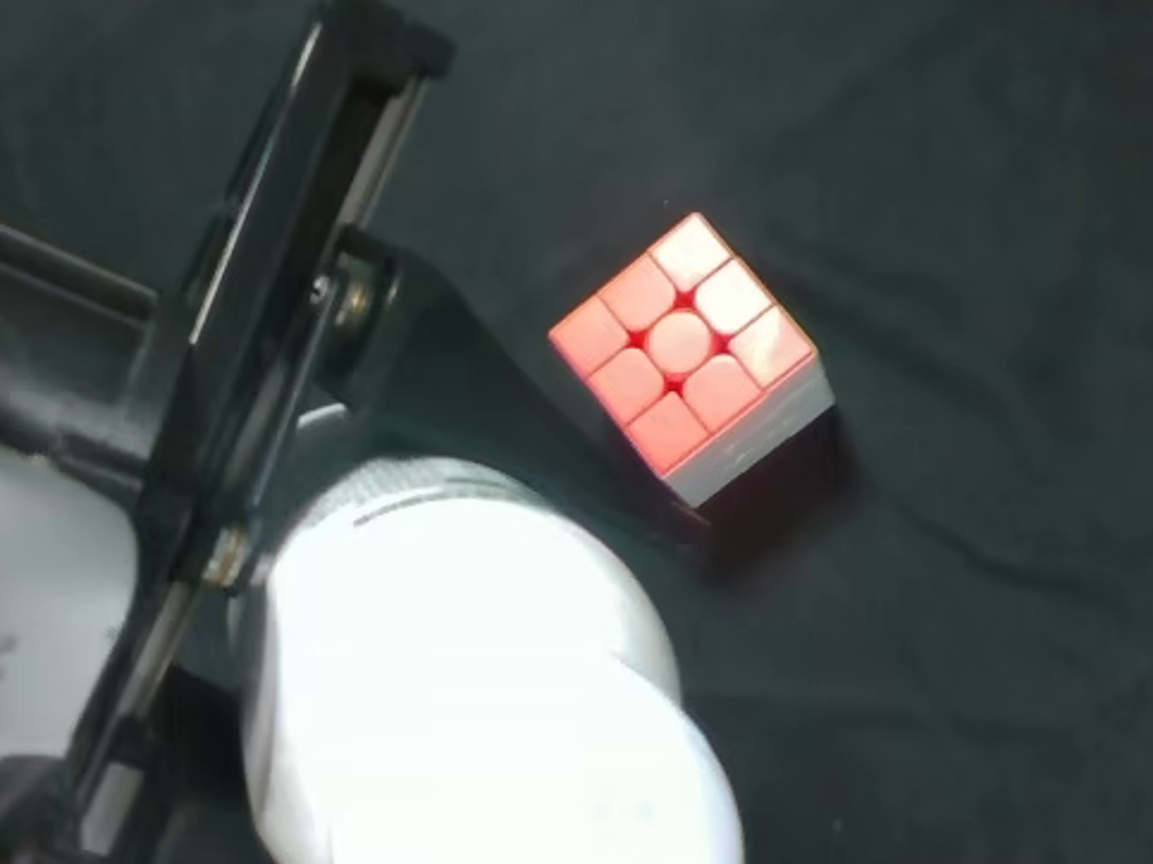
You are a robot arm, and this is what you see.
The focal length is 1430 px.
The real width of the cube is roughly 56 mm.
